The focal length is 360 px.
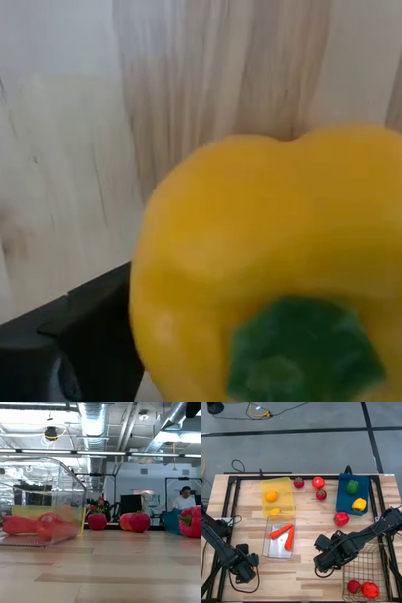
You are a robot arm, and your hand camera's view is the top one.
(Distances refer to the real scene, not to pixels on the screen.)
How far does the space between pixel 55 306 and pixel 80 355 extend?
0.012m

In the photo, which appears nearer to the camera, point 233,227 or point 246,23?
point 233,227

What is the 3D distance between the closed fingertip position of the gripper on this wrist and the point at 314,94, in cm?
5.6

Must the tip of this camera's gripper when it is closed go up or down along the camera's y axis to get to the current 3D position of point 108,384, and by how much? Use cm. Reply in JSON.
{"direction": "down", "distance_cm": 1.8}

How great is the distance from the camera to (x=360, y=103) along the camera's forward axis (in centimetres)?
11.2

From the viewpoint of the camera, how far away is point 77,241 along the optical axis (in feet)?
0.487

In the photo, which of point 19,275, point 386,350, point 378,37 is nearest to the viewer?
point 386,350

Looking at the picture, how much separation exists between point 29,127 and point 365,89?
11.2 centimetres

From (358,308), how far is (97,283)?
0.057 meters

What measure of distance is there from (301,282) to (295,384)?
0.017 metres

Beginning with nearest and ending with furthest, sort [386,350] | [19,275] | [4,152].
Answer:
[386,350] < [4,152] < [19,275]

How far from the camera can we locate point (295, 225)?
0.063 metres

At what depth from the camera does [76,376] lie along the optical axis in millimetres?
68

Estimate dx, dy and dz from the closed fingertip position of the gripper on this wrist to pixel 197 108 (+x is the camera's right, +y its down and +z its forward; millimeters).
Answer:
(-30, -50, 15)

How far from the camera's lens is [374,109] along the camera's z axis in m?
0.112

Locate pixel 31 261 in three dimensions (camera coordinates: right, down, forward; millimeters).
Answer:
(-65, 24, 155)

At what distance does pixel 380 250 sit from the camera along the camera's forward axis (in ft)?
0.196

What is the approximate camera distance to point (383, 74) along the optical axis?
10.8 cm

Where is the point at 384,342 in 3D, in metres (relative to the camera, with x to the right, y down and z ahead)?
(0.034, 0.027, 0.062)

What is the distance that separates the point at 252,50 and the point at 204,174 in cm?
5.6

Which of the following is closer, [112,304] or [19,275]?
[112,304]

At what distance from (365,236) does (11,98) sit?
0.389ft

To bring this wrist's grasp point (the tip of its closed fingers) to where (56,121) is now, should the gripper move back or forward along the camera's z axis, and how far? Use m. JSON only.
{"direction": "forward", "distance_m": 0.023}

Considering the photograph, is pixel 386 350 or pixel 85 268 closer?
pixel 386 350

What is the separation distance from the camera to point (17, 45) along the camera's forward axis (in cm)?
12.1

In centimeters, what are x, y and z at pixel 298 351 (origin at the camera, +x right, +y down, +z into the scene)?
(1.7, 2.6, 6.0)

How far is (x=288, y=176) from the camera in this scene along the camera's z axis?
0.069 meters
